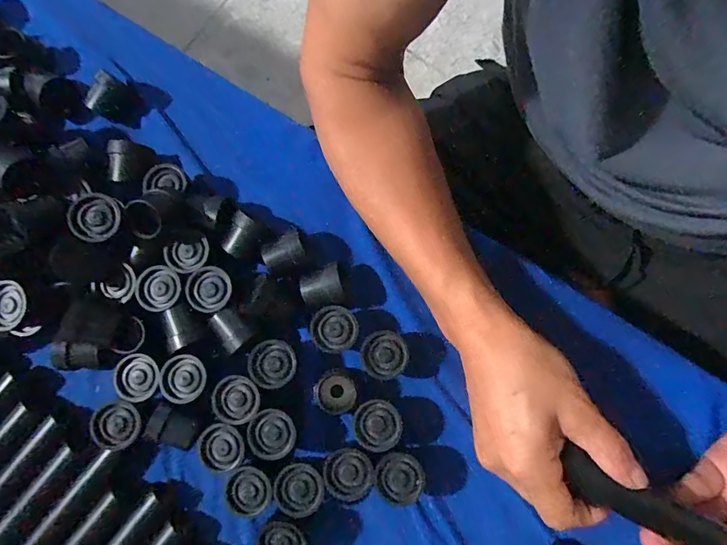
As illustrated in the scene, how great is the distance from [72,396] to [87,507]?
0.282 feet

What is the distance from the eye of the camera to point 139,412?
1.062 ft

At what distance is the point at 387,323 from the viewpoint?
0.353 m

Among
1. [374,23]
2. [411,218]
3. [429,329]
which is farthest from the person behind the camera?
[429,329]

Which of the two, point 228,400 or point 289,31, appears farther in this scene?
point 289,31

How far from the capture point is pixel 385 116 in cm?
31.0

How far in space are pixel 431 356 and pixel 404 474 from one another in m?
0.090

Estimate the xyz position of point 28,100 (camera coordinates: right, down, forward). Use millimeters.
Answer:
(-285, -147, 370)

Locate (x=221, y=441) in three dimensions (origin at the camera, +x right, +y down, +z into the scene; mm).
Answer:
(-104, 123, 318)

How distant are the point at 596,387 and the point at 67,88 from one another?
0.504 m

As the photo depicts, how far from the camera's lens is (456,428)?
1.113 feet

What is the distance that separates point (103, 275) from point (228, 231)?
0.102m

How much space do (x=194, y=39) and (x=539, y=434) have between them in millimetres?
1211

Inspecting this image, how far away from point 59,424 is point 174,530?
122 millimetres

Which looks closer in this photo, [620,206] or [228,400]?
[228,400]

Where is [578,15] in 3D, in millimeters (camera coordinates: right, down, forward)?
(111, -133, 225)

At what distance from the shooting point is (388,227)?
0.308 meters

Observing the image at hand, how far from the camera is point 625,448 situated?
26.2cm

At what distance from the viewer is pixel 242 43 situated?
1123mm

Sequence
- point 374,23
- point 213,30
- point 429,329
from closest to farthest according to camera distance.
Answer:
point 374,23 < point 429,329 < point 213,30

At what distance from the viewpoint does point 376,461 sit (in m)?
0.310

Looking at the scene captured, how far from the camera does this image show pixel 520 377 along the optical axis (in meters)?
0.264

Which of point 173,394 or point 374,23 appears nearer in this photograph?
point 374,23
